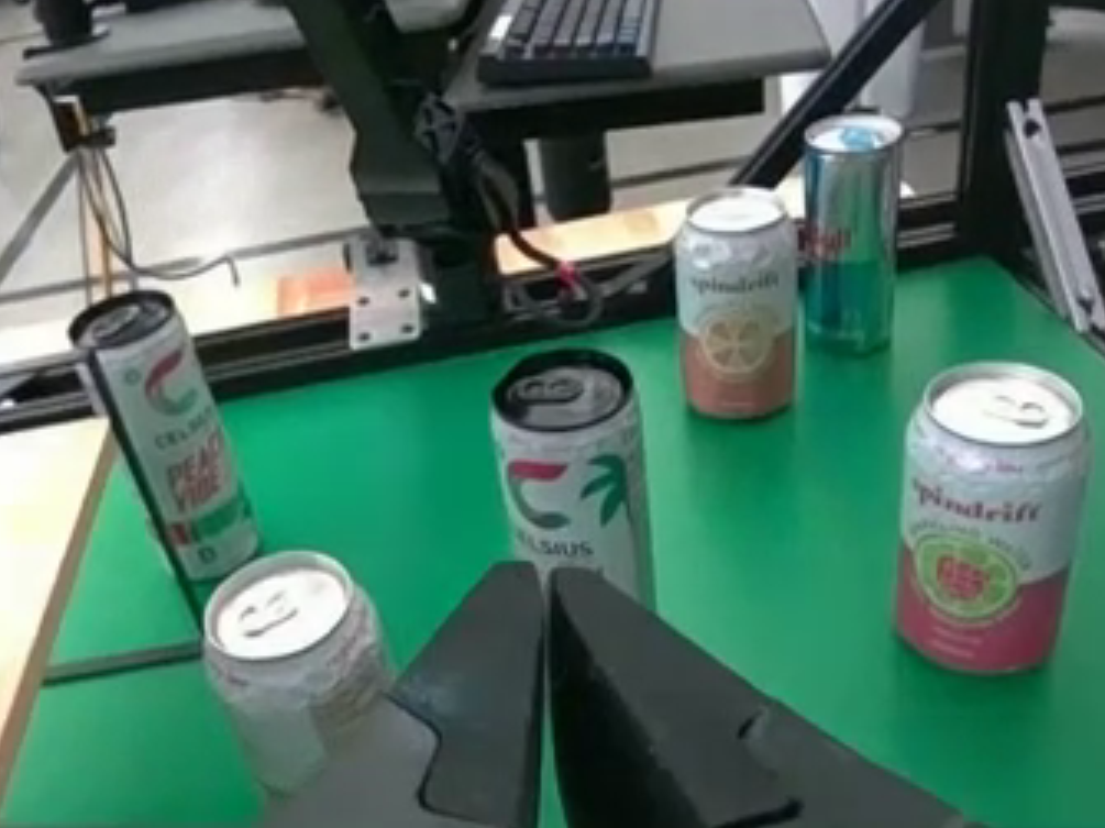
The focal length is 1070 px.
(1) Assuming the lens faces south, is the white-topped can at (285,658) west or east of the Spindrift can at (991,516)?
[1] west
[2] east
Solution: 2
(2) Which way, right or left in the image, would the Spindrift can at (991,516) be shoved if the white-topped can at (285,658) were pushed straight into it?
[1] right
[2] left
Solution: 1
